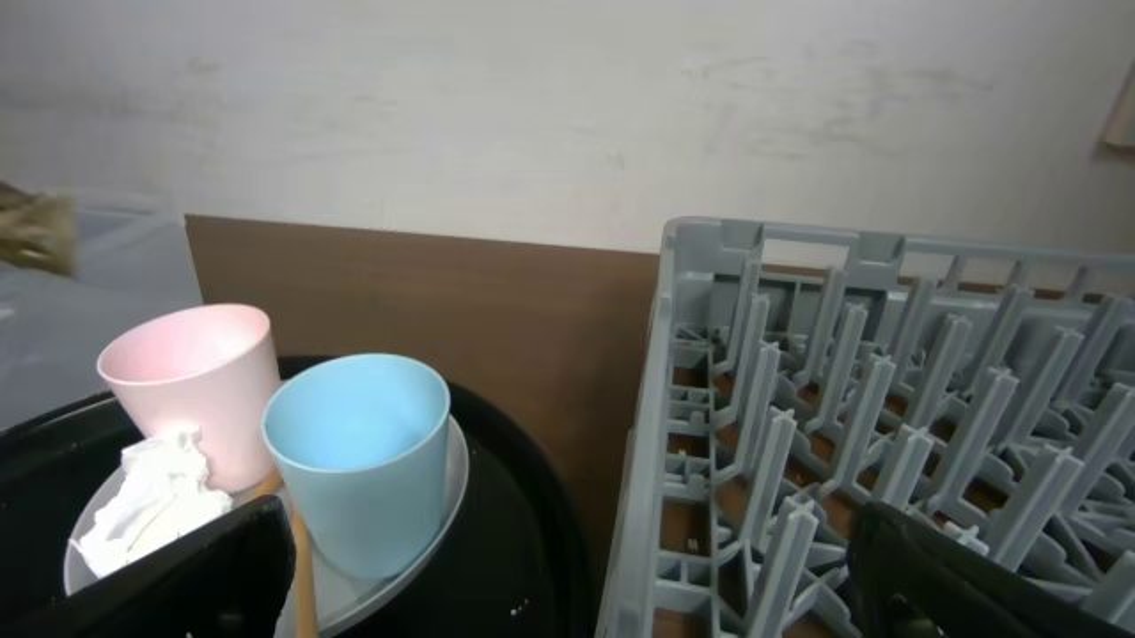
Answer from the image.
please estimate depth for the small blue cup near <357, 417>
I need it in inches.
10.9 in

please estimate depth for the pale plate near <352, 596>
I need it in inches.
10.1 in

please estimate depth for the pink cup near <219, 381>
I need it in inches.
10.6 in

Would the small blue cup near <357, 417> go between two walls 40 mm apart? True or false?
false

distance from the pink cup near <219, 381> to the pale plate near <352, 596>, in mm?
117 mm

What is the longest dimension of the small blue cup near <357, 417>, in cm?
9.6 cm

